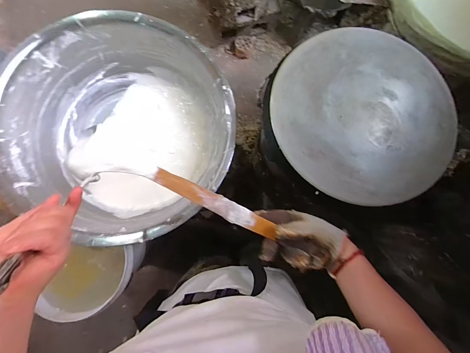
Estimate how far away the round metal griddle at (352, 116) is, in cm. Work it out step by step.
Opposite edges: (268, 114), (457, 114)
True size ≈ 39.4 cm
Apparent size = 457 - 268 = 189 px
Focal length ≈ 260 px
Distance from the camera = focal length × true size / apparent size = 260 × 39.4 / 189 = 54.2 cm
